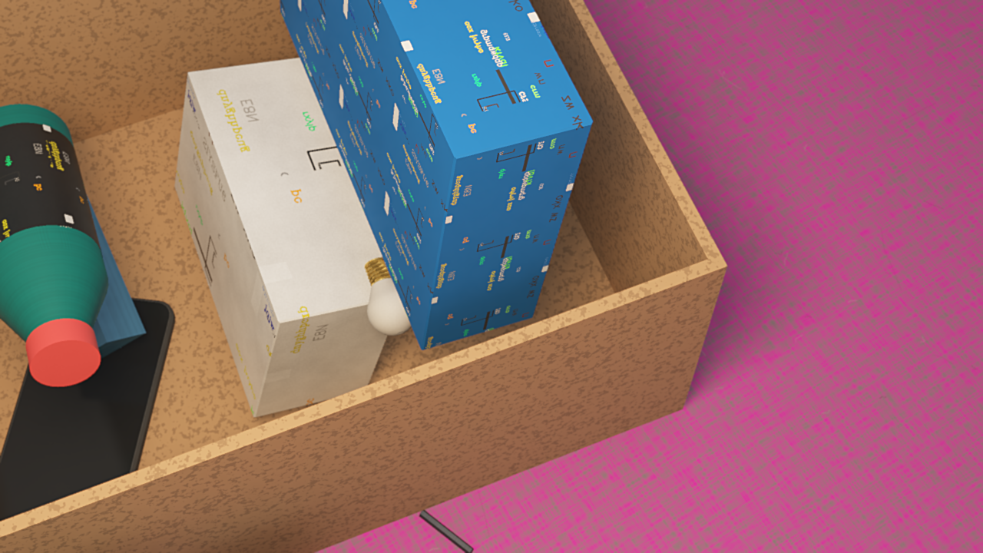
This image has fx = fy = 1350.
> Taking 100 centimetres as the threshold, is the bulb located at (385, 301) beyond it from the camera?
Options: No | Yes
No
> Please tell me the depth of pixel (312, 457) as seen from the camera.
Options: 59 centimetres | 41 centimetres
59 centimetres
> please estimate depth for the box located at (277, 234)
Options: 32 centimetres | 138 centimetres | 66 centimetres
66 centimetres
